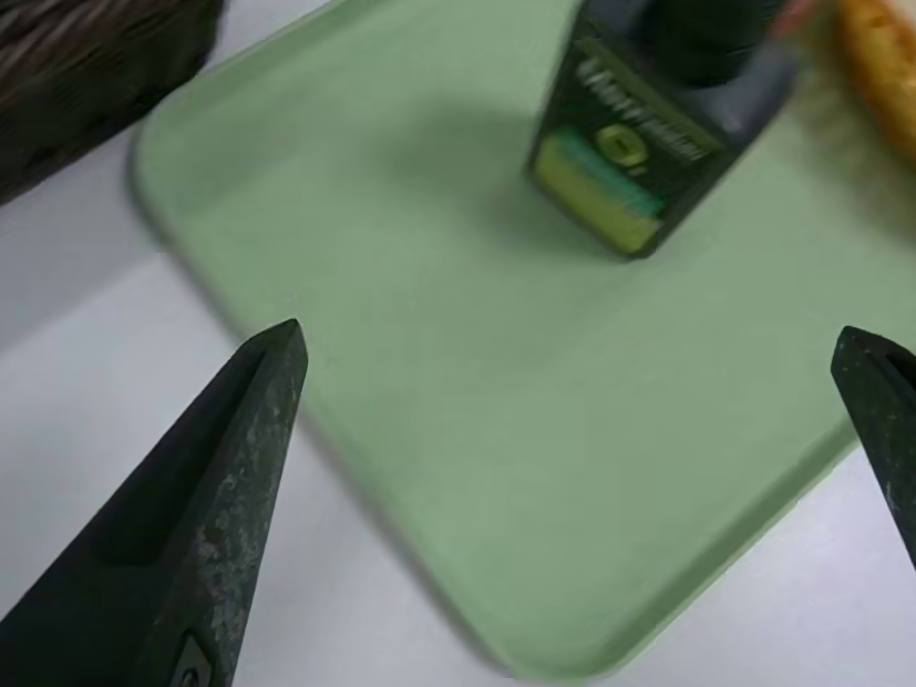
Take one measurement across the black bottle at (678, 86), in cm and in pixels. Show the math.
Real size ≈ 6.1 cm
Edge pixels: (580, 7), (750, 144)
Size in the image = sqrt((750 - 580)^2 + (144 - 7)^2) = 218 px
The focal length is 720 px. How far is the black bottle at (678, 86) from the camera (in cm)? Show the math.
Depth = focal length * real size / size in the image = 720 * 6.1 / 218 = 20.1 cm
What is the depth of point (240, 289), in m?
0.268
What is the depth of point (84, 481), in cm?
24.9
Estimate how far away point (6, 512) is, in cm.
24.4
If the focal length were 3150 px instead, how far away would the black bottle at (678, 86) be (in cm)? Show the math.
Depth = focal length * real size / size in the image = 3150 * 6.1 / 218 = 88.1 cm
